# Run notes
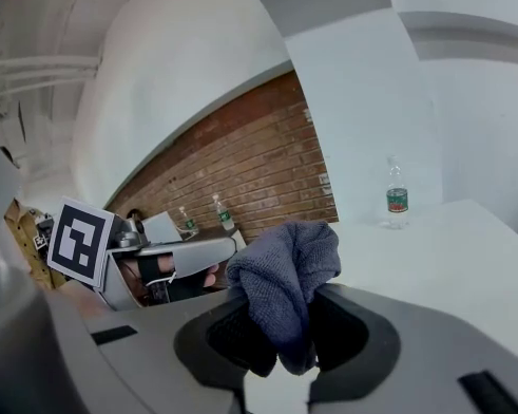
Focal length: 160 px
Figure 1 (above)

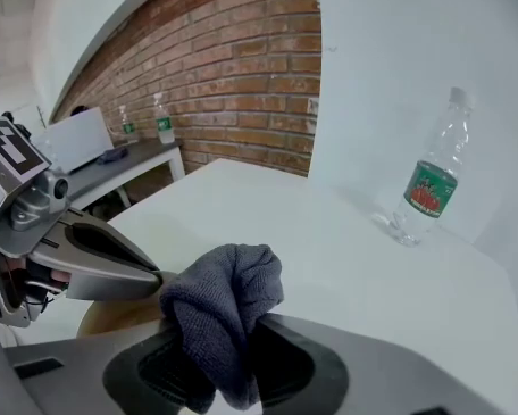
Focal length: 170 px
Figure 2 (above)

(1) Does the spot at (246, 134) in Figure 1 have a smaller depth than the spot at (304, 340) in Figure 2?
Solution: no
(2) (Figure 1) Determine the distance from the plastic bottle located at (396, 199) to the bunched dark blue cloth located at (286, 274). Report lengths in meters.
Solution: 0.441 m
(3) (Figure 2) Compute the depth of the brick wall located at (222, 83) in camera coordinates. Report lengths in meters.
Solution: 0.529 m
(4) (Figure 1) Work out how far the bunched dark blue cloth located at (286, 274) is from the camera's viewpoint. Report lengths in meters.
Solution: 0.085 m
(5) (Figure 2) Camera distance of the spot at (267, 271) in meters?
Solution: 0.106 m
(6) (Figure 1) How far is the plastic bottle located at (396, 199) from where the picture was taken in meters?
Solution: 0.335 m
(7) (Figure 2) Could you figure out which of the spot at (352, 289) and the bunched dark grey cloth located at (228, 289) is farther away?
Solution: the spot at (352, 289)
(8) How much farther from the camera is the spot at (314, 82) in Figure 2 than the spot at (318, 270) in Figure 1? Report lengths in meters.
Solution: 0.334 m
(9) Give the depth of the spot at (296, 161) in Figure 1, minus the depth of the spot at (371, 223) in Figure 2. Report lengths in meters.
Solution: 0.454 m
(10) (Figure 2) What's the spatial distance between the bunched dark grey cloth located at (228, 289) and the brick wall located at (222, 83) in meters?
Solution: 0.660 m
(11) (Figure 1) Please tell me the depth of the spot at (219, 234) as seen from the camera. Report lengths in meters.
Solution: 0.978 m
